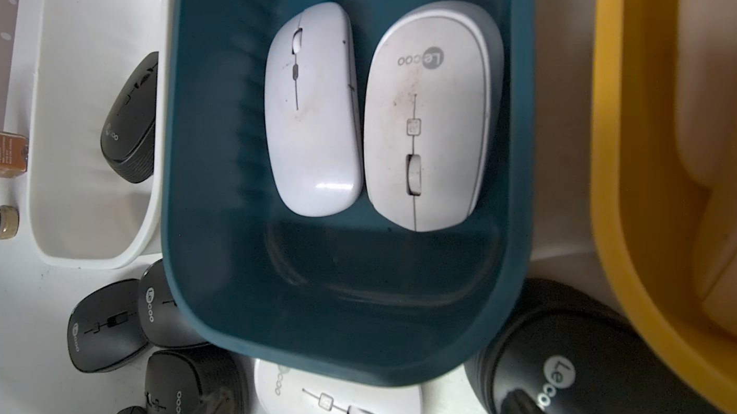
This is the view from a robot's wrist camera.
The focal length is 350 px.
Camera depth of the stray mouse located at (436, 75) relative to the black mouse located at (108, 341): closer.
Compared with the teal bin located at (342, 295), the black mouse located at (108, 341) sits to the left in the photo.
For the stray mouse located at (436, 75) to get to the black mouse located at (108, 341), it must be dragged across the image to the left.
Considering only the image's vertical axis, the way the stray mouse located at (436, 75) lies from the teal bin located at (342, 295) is up.
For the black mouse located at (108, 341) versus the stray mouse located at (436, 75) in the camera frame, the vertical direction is down.
